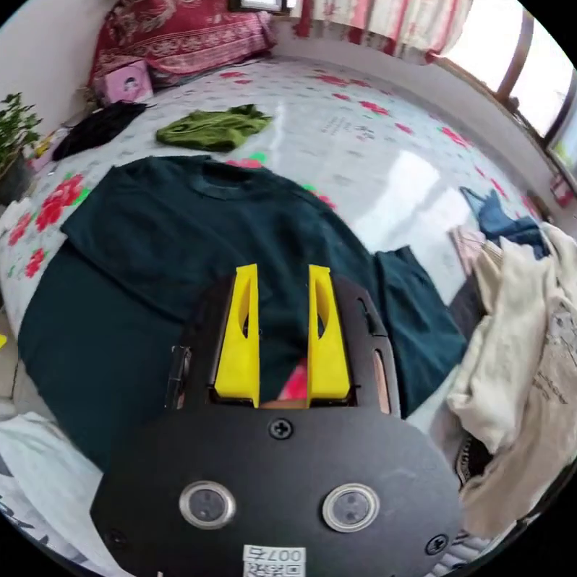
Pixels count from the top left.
For this image, determine the depth of the spot at [437, 317].
A. 30.3 centimeters
B. 21.3 centimeters

A

What's the as-the-crow-flies distance from the spot at [244, 150] to the spot at [129, 358]?
A. 47.6 centimeters
B. 66.8 centimeters

A

I'd like the distance from the camera to the spot at [443, 173].
A. 34.6 centimeters
B. 49.3 centimeters

B

How far is it from the spot at [443, 173] over to the spot at [272, 364]?
A. 141.7 centimeters
B. 40.1 centimeters
C. 75.4 centimeters

C

In this image, which is closer: the spot at [244, 150] or the spot at [445, 368]?
A. the spot at [244, 150]
B. the spot at [445, 368]

B

Please report the distance between the lens and the spot at [129, 358].
A. 91.5 centimeters
B. 56.8 centimeters
C. 21.9 centimeters
D. 35.3 centimeters

C

Quick one: depth of the spot at [192, 258]?
A. 28.2 centimeters
B. 19.6 centimeters
C. 13.6 centimeters
D. 9.5 centimeters

A

